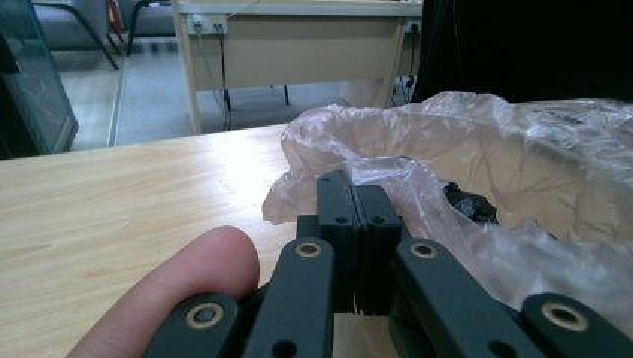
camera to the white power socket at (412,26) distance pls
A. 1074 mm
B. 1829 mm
B.
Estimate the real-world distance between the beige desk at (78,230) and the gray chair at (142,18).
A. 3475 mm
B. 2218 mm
A.
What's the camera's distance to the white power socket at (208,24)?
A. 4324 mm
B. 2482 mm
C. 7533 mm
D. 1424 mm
D.
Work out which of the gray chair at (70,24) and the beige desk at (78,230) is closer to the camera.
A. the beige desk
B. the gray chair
A.
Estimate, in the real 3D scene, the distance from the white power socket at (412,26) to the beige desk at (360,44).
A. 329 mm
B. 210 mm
A.
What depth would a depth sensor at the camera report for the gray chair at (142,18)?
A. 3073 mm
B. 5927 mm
A.
